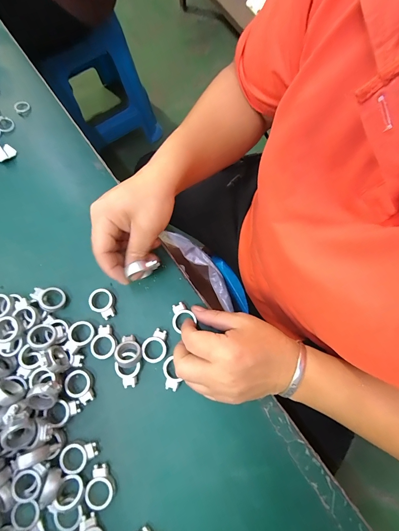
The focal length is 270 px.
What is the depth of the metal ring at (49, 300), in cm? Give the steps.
Edge pixels: (30, 297), (67, 297)
Actual span ≈ 4.1 cm
Apparent span = 67 - 30 = 37 px
Depth = focal length × actual span / apparent span = 270 × 4.1 / 37 = 29.9 cm
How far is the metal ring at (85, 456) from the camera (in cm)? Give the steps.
Edge pixels: (94, 442), (64, 473)
Actual span ≈ 4.2 cm
Apparent span = √((94 - 64)² + (473 - 442)²) = 43 px
Depth = focal length × actual span / apparent span = 270 × 4.2 / 43 = 26.4 cm
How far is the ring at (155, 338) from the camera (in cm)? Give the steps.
Edge pixels: (157, 328), (156, 363)
Actual span ≈ 3.7 cm
Apparent span = √((157 - 156)² + (363 - 328)²) = 35 px
Depth = focal length × actual span / apparent span = 270 × 3.7 / 35 = 28.5 cm
